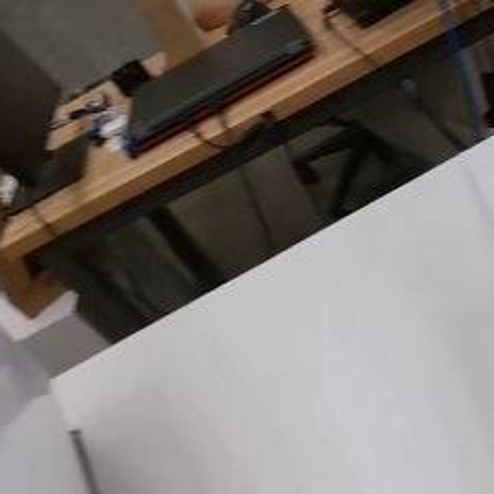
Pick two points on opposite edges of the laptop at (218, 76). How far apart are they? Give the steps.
True size ≈ 33.3 cm
Edge pixels: (126, 129), (303, 29)
Size in the image = sqrt((303 - 126)^2 + (129 - 29)^2) = 203 px
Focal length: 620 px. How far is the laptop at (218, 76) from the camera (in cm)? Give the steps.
Depth = focal length * true size / size in the image = 620 * 33.3 / 203 = 101.7 cm
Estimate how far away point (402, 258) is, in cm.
48.5
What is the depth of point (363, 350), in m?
0.44
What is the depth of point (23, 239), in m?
1.01
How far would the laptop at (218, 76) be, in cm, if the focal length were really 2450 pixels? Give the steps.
Depth = focal length * true size / size in the image = 2450 * 33.3 / 203 = 401.9 cm
